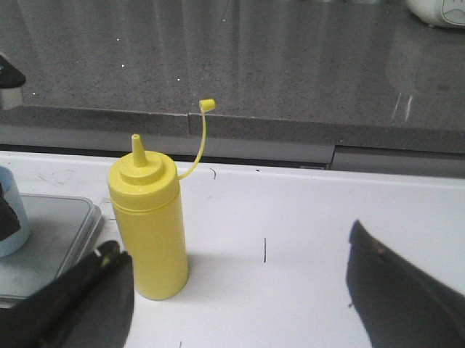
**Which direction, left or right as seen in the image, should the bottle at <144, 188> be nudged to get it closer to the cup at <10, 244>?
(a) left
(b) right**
(a) left

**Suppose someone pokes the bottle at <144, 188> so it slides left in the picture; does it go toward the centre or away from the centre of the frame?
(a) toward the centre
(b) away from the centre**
(b) away from the centre

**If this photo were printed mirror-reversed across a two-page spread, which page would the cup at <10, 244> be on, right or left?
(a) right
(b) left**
(a) right

